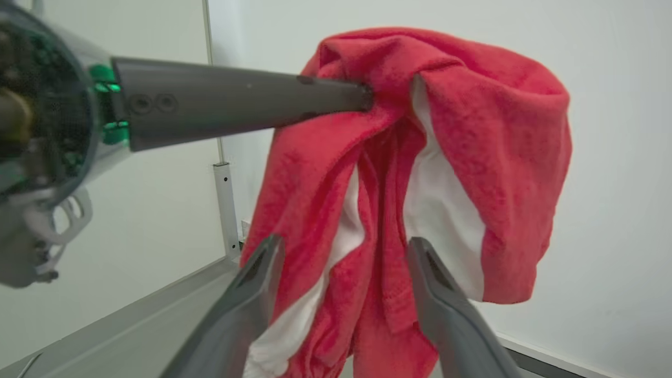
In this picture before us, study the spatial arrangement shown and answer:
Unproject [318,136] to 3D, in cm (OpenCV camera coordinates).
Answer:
(-0.6, -1.7, 10.4)

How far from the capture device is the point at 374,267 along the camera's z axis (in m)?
0.127

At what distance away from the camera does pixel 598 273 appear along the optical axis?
1.803 feet

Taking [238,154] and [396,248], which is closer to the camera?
[396,248]

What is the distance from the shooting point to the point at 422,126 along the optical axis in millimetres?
115

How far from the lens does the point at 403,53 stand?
10.8 centimetres

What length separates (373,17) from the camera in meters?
0.717

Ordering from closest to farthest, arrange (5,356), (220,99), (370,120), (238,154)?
(220,99) → (370,120) → (5,356) → (238,154)

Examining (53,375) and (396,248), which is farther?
(53,375)

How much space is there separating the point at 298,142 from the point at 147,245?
2.497 ft

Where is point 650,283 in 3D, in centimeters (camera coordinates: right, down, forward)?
(55.9, 16.5, 50.1)

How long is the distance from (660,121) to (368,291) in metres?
0.611

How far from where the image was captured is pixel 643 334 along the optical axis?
20.44 inches

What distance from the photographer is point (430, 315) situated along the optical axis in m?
0.081

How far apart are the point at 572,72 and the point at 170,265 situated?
0.921 metres

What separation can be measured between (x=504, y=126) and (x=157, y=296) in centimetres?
81.6

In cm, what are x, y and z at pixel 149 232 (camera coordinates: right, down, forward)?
(-42.4, 9.9, 72.1)

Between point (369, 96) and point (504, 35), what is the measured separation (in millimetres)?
590

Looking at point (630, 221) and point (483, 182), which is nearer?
point (483, 182)

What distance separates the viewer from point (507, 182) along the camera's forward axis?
103 mm

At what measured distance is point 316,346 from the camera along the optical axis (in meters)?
0.116

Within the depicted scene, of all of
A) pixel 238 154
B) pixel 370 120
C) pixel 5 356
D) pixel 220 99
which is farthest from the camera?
pixel 238 154

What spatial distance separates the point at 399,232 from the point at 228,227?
0.888 m
